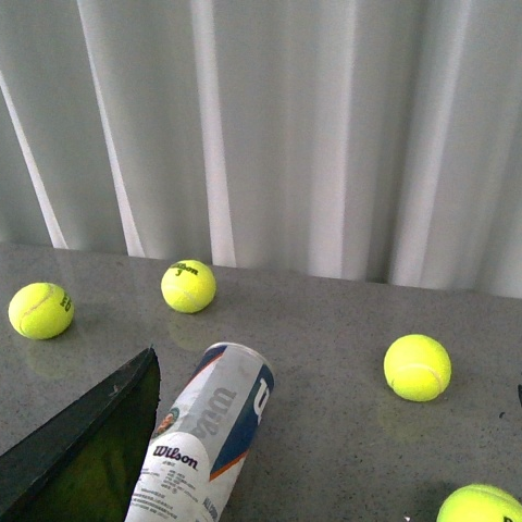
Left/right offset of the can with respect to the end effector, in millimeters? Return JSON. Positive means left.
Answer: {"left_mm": 80}
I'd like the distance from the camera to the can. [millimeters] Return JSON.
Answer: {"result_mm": 323}
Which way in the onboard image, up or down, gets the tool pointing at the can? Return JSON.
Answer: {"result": "down"}
